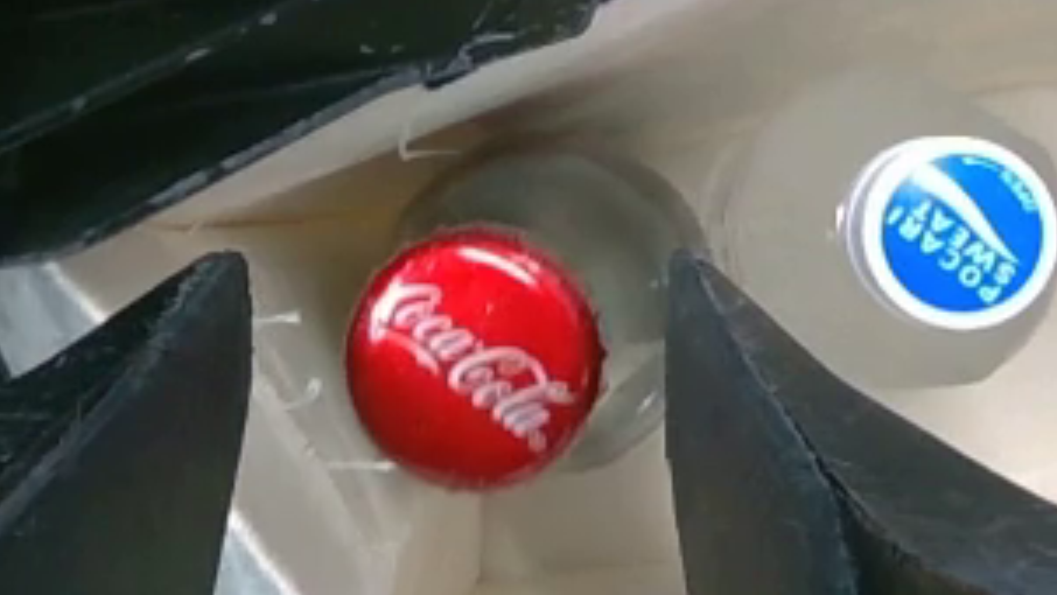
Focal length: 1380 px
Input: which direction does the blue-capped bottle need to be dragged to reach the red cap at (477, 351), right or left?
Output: Left.
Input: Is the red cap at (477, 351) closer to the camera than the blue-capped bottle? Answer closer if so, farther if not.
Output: Closer.
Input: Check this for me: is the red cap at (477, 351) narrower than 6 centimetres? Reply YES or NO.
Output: YES.
